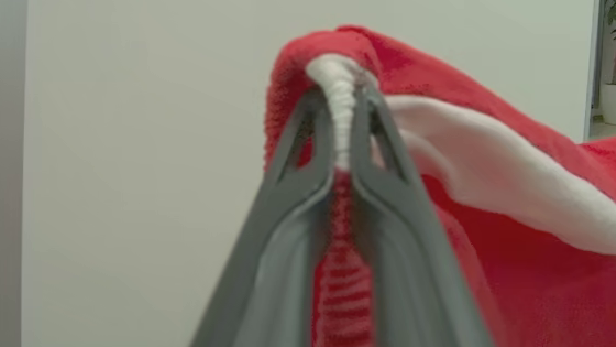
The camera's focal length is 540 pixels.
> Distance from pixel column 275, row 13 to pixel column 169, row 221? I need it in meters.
about 0.215 meters
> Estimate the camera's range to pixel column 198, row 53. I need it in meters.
about 0.464 meters
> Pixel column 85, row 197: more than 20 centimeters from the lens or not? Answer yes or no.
yes
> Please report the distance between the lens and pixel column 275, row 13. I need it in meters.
about 0.504 meters
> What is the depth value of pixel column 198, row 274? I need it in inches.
about 20.1 inches
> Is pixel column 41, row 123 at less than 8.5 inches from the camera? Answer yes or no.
no
